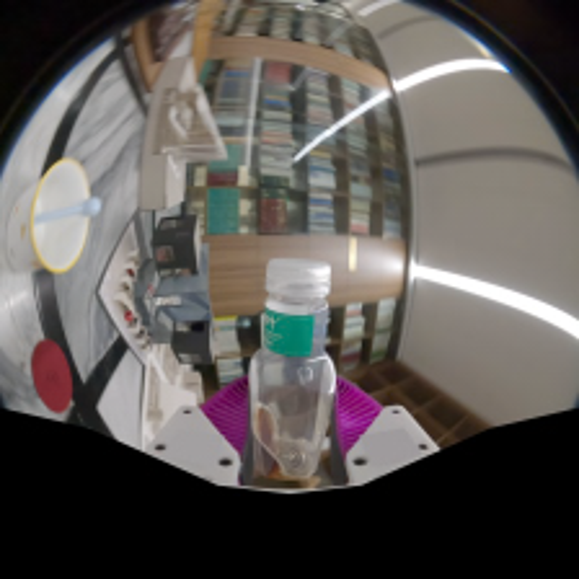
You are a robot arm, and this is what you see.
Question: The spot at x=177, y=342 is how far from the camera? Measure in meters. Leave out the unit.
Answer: 0.46

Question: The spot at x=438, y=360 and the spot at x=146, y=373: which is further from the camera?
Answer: spot at x=438, y=360

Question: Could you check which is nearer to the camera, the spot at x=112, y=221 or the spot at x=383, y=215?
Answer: spot at x=112, y=221

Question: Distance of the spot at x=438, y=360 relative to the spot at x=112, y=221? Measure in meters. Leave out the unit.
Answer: 3.22

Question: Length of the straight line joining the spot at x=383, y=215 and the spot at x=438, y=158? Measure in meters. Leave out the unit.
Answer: 1.15

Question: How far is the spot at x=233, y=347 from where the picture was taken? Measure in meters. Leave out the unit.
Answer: 2.24

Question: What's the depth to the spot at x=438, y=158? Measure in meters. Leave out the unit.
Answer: 2.01

